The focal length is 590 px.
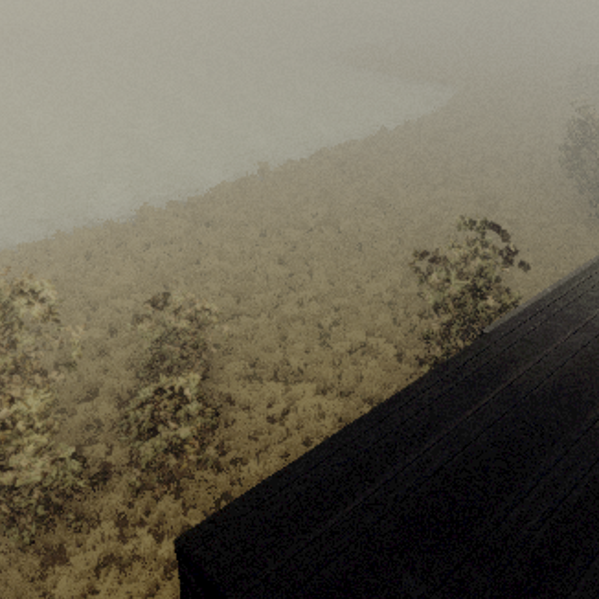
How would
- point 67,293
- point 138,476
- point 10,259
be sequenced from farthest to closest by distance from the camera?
1. point 10,259
2. point 67,293
3. point 138,476

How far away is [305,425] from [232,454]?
1.97 metres

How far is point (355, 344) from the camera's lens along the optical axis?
18.0 meters

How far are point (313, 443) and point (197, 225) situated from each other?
13.1 meters

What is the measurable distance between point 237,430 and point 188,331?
262cm

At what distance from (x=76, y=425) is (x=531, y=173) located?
1005 inches

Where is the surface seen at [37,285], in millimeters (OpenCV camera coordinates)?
(-4907, -366, 11890)

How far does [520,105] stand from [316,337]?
34.3 metres

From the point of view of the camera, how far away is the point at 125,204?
27.0 m

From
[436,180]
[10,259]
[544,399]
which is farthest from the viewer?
[436,180]

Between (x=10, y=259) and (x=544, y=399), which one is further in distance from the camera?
(x=10, y=259)

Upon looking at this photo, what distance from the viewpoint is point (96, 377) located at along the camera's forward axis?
653 inches

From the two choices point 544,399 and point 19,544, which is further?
point 19,544

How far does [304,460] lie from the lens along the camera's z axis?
7.32 m

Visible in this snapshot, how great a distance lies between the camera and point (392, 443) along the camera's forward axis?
289 inches

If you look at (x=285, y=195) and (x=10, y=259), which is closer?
(x=10, y=259)

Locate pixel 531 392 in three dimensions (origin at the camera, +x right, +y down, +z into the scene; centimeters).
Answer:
(318, 122, 794)
